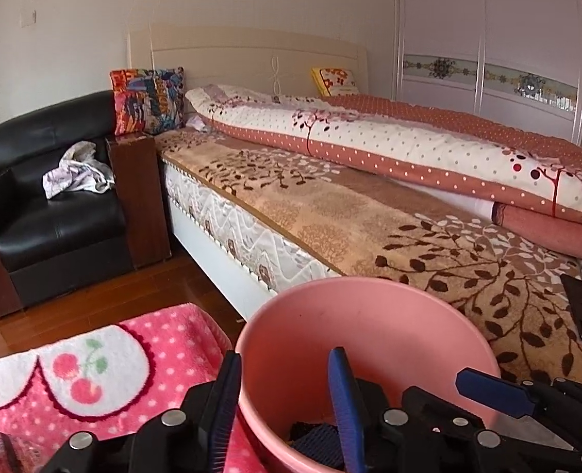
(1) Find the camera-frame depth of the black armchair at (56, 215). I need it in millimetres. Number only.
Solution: 956
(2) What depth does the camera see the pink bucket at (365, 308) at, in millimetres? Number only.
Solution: 331
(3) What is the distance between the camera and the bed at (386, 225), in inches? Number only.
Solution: 19.0
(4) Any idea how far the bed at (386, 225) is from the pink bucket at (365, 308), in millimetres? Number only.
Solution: 193
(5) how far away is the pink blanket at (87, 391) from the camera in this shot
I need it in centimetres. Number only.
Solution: 21.2
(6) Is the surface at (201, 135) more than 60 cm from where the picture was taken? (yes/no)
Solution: yes
